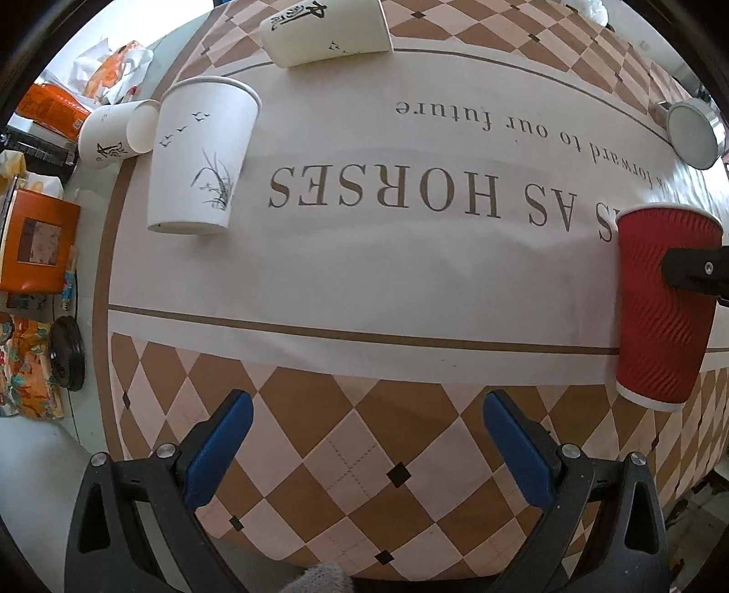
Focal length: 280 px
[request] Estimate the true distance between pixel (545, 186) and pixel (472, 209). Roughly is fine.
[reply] 6 centimetres.
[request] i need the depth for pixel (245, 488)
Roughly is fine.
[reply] 16 centimetres.
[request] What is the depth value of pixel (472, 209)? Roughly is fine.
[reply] 15 centimetres.
